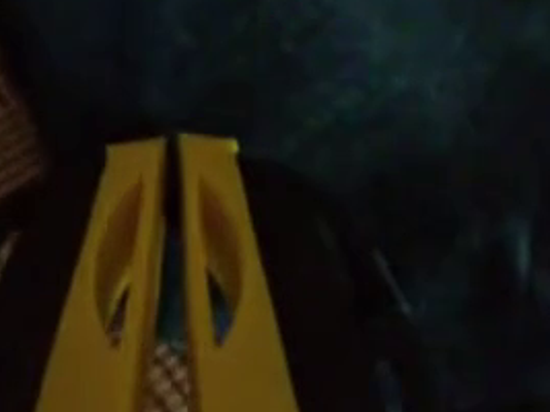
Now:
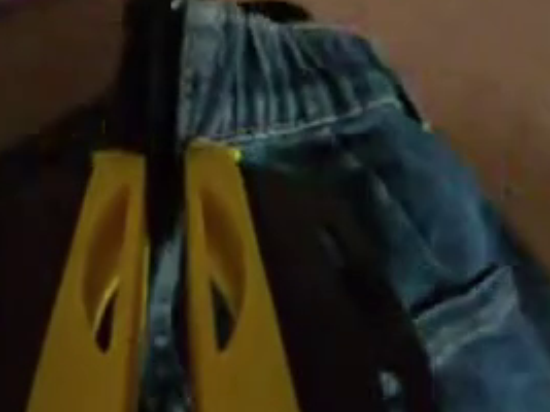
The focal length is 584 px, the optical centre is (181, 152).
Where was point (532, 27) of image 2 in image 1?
out of view
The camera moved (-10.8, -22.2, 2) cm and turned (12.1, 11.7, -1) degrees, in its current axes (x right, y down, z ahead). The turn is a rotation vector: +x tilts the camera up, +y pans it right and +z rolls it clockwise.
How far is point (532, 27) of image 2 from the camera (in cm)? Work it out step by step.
Match in image 1: out of view, so can't triangulate
Estimated depth ~ 70.1 cm
